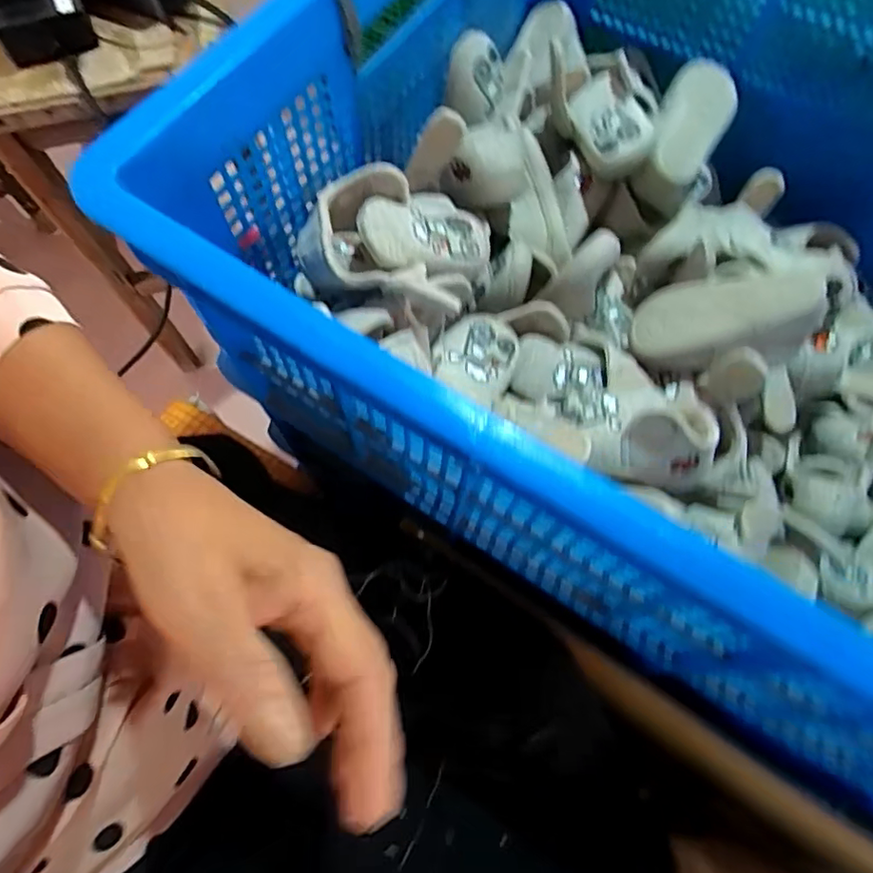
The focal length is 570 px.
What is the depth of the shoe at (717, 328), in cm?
49.8
